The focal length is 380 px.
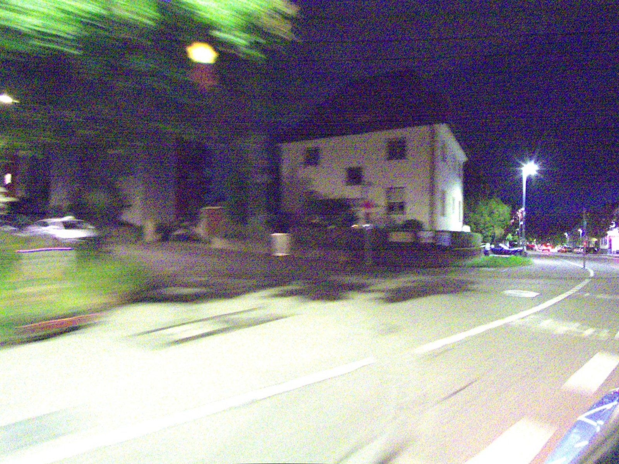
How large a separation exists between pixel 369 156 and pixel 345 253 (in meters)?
6.98

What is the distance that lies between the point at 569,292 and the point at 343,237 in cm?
935

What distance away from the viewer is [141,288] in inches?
293

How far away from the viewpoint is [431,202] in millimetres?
20750

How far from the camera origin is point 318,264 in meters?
16.8

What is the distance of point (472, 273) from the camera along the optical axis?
15.1 meters

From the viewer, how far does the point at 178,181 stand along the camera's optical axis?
35.7 metres

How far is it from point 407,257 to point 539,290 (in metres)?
6.91

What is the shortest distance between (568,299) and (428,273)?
5715 millimetres

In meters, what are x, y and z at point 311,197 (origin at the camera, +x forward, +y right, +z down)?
(24.29, 0.09, -2.11)

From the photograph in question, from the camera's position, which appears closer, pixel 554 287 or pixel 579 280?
pixel 554 287

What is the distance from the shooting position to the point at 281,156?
24.9 metres

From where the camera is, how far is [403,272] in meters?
14.7

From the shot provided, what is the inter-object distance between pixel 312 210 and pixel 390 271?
6133 mm

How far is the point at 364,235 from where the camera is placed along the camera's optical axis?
17.9 meters

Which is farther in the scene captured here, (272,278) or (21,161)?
(21,161)

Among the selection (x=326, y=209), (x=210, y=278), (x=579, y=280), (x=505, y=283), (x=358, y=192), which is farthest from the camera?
(x=358, y=192)

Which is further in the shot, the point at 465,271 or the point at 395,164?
the point at 395,164

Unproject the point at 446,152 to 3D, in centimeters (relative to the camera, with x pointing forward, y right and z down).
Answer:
(2279, 789, -445)

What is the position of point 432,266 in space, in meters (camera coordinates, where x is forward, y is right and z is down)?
(17.61, 5.47, 1.46)

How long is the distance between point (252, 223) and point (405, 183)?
8.94 metres

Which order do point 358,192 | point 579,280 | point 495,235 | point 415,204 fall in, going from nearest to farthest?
point 579,280 < point 415,204 < point 358,192 < point 495,235

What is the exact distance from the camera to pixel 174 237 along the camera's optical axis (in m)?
27.1
